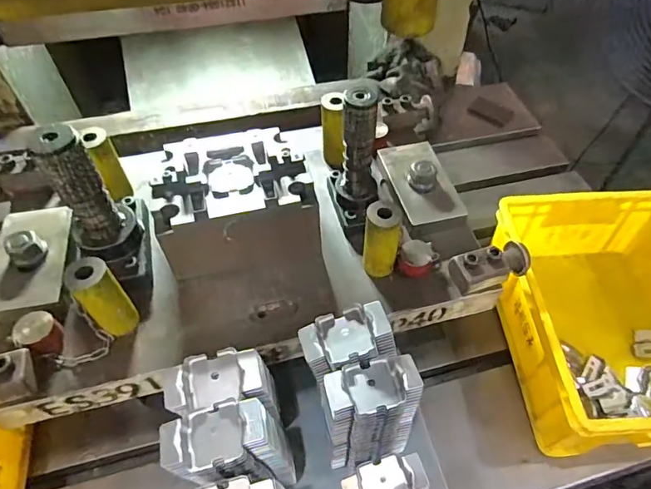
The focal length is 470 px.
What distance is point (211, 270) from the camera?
0.600 meters

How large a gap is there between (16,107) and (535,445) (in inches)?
39.02

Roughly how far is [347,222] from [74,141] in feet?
1.026

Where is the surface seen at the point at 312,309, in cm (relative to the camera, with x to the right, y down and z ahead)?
(-1.4, 7.8, 55.2)

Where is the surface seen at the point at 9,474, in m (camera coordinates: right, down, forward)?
(-0.360, 0.264, 0.541)

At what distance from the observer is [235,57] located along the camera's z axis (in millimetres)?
1274

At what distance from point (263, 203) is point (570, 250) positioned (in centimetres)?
53.7

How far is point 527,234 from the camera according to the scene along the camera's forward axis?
0.721 m

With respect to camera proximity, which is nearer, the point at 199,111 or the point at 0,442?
the point at 0,442

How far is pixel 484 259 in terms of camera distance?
0.547 m

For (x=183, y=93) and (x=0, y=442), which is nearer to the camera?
(x=0, y=442)

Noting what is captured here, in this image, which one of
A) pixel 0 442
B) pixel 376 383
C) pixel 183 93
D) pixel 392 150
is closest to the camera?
pixel 376 383

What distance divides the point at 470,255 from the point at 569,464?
0.971 feet

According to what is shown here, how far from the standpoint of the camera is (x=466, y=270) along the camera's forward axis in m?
0.539

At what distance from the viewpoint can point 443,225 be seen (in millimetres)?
609

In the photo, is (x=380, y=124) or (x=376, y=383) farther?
(x=380, y=124)

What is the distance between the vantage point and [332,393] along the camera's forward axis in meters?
0.436

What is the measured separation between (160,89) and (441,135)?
2.334 feet

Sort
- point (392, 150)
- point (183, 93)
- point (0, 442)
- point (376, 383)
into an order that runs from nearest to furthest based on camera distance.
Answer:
point (376, 383), point (0, 442), point (392, 150), point (183, 93)

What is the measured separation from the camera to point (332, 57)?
1.292m

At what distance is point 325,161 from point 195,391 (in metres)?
0.392

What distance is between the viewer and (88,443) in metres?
0.595

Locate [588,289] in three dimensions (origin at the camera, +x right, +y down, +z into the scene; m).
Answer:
(0.425, 0.073, 0.722)
